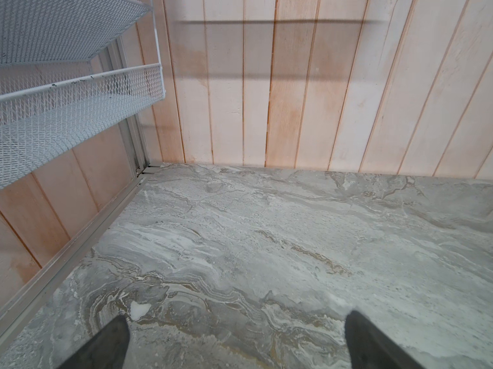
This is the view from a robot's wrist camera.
I want to know the distance between the gripper fingertips and the marble. Report lengths in m. A rough figure will do.
0.17
